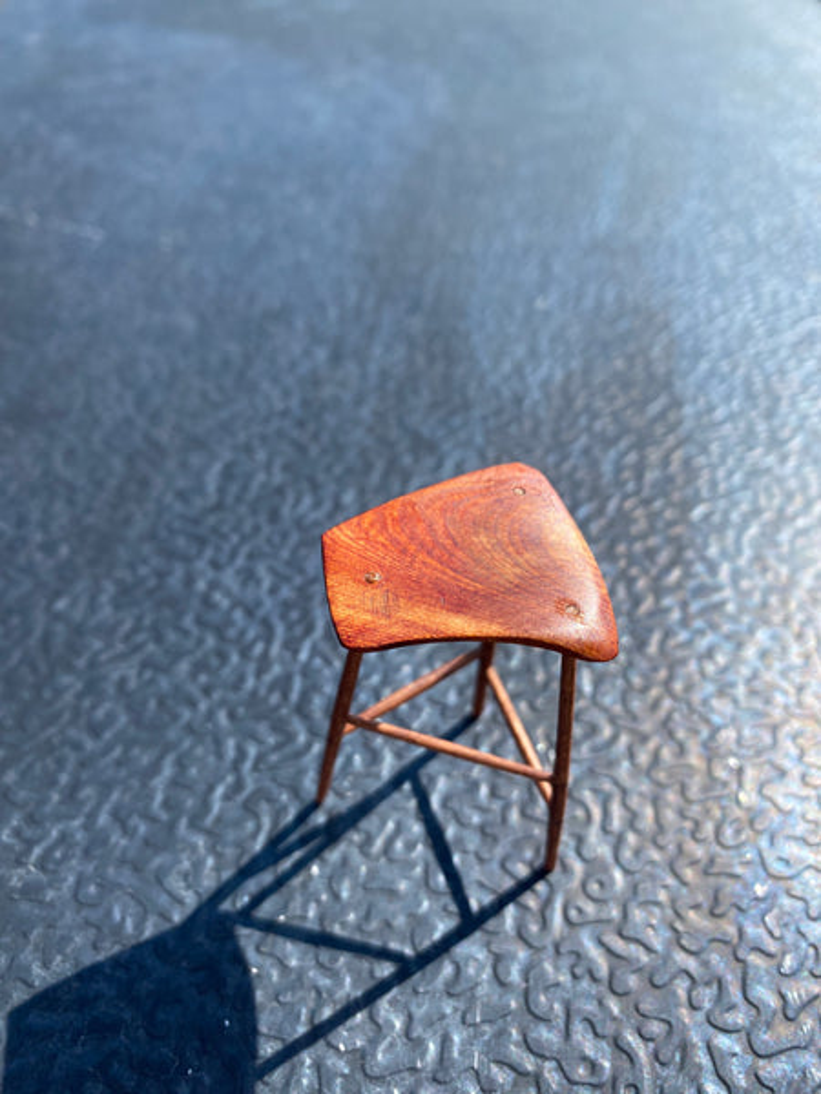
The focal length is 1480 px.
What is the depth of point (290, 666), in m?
0.242
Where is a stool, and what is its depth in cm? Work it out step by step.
Pixel: (469, 595)
Endpoints: (429, 489), (553, 865)
Apparent size = √((553 − 429)² + (865 − 489)²) = 396 px
True size ≈ 5.0 cm
Depth = focal length × true size ÷ apparent size = 1480 × 5.0 ÷ 396 = 18.7 cm
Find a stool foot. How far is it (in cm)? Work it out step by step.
Pixel: (561, 759)
Endpoints: (550, 872), (570, 655)
Apparent size = √((570 − 550)² + (872 − 655)²) = 218 px
True size ≈ 2.9 cm
Depth = focal length × true size ÷ apparent size = 1480 × 2.9 ÷ 218 = 19.7 cm
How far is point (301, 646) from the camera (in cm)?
24.6
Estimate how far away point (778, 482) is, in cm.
27.2
